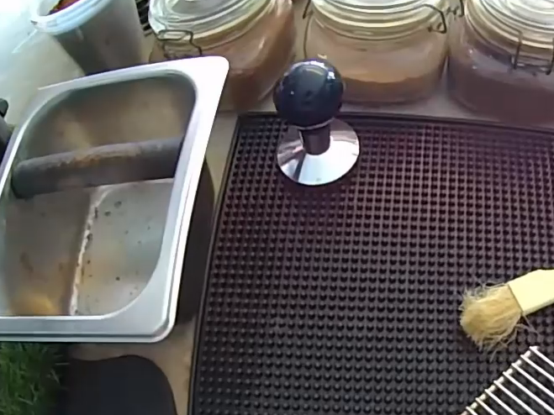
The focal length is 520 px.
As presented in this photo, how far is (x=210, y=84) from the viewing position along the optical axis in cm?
30.1

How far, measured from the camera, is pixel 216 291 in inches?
13.53

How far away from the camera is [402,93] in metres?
0.368

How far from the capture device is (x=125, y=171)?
0.293 meters

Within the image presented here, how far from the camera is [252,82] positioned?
38.3cm

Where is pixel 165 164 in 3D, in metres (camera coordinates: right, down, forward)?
(-0.063, -0.025, 0.281)

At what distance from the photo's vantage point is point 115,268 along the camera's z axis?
1.232ft

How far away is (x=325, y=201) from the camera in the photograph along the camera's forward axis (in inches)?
14.20

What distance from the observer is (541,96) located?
1.109 feet

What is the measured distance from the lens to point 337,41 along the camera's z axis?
1.188 feet
